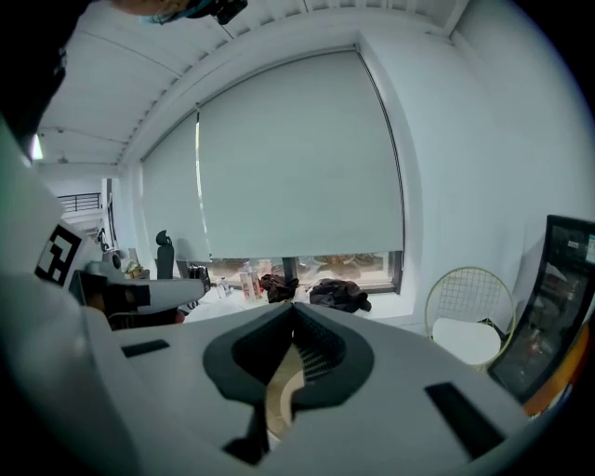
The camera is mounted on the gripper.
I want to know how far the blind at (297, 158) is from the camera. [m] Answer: Close to 0.940 m.
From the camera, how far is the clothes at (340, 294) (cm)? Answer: The camera is 90.1 cm from the clothes at (340, 294).
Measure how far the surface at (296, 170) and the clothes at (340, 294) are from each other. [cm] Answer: About 92.8 cm, straight-line.
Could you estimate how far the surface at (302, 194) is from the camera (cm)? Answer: About 97.9 cm.
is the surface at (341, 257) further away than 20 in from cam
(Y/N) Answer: Y.
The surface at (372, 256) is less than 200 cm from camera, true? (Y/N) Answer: Y.
